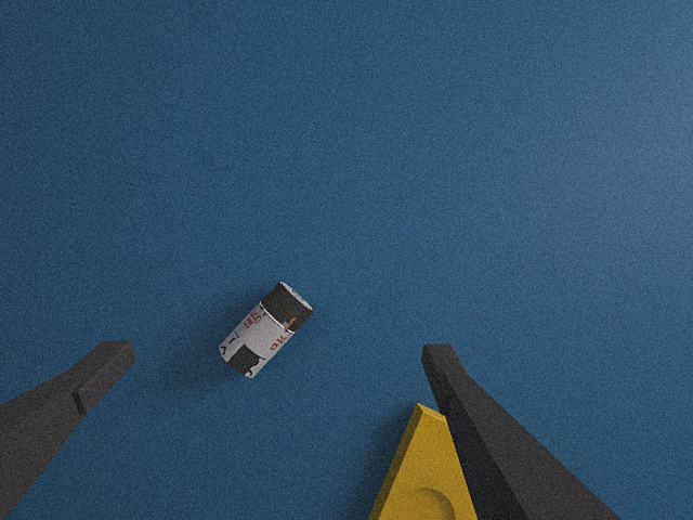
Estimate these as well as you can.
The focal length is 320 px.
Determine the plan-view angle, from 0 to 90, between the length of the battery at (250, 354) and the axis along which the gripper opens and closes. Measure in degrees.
48

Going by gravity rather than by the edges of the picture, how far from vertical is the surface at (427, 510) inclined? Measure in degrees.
90

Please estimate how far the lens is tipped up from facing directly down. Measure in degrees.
5

